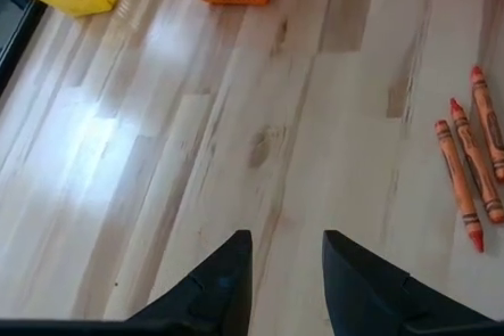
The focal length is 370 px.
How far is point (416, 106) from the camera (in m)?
0.273
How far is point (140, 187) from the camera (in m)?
0.365
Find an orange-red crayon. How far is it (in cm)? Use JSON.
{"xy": [465, 205], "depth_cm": 22.8}
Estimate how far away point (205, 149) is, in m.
0.346
